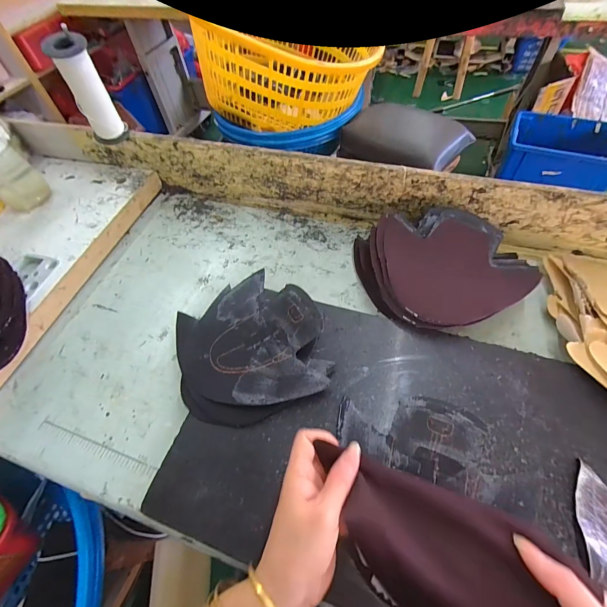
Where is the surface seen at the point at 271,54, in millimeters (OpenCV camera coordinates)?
(-88, -680, 861)

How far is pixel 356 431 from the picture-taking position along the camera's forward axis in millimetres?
346

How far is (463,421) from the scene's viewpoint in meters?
0.335

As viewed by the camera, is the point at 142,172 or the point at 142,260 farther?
the point at 142,172

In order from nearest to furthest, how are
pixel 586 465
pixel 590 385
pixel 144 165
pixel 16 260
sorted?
pixel 586 465 < pixel 590 385 < pixel 16 260 < pixel 144 165

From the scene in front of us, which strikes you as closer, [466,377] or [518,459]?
[518,459]

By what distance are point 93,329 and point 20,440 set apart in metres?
0.162

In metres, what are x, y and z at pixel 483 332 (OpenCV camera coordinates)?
(0.253, 0.041, 0.444)

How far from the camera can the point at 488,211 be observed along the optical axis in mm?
486

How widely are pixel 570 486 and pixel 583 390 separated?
10.9cm

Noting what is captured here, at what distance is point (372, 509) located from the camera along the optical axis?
247mm

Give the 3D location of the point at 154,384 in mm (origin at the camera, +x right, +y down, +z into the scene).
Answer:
(-200, 109, 424)

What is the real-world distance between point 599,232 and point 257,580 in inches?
23.80

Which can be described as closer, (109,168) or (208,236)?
(208,236)

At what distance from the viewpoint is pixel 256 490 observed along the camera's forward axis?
323 mm

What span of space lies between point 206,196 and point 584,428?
696 millimetres

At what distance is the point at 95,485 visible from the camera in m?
0.364

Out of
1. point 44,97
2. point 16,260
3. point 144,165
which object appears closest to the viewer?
point 16,260

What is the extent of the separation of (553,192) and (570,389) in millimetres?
264

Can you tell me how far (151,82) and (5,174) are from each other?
1.549 m

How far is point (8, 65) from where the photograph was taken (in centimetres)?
144.0

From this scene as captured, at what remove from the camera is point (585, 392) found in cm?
35.4

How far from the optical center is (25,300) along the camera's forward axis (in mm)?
469
